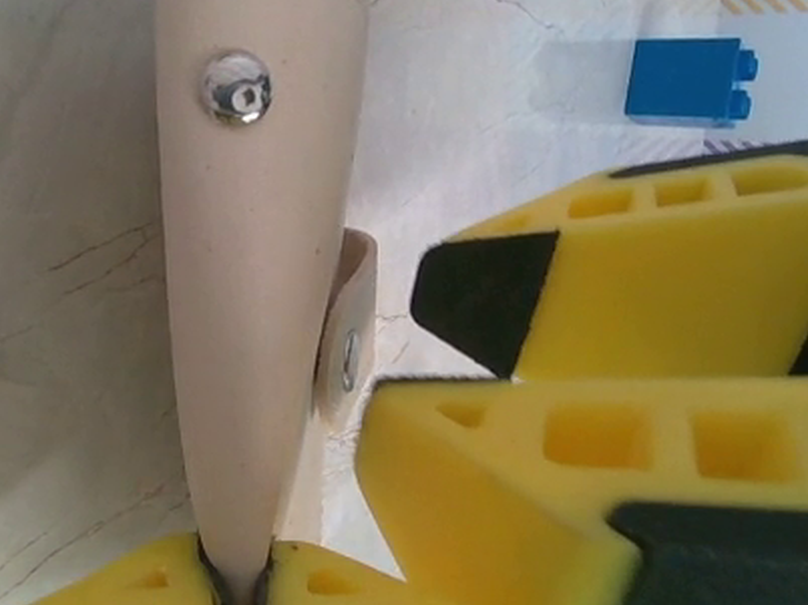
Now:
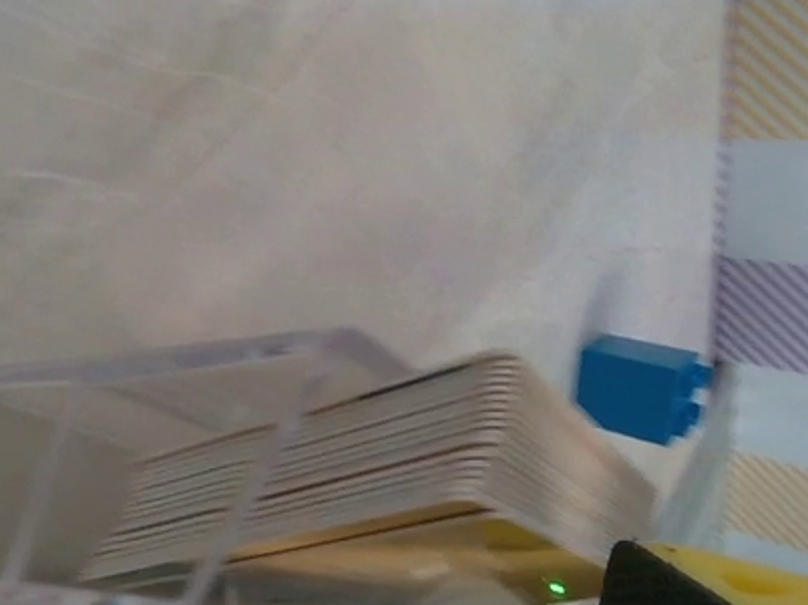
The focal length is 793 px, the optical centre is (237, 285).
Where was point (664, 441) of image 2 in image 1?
[720, 117]
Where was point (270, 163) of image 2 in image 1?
out of view
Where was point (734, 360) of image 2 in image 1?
hidden
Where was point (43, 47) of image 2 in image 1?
out of view
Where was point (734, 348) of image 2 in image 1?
hidden
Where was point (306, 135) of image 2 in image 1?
out of view
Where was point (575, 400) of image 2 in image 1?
[630, 95]
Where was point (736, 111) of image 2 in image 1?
out of view
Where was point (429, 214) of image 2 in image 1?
out of view
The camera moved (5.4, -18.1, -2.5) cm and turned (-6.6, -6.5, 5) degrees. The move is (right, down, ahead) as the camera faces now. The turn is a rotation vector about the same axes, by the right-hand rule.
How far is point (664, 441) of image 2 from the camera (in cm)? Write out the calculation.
Same point in image 1: (720, 117)
Lens distortion: small
Without the rotation = (720, 117) rotated by (6.6, 6.5, -5) degrees = (851, -51)
Disparity in y = -51 - 441 = -492 px
Pixels from centre = -51 - 285 = -336 px
Depth = (focal length × move down - pixels from centre × move ahead) / disparity = (793 × (-18.1) - (-336) × (-2.5)) / (-492) = (-14353.3 - 840) / (-492) = -15193.3 / (-492) = 30.9 cm
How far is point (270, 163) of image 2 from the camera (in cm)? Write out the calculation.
Same point in image 1: out of view, so can't triangulate
Estimated depth ≈ 16.5 cm
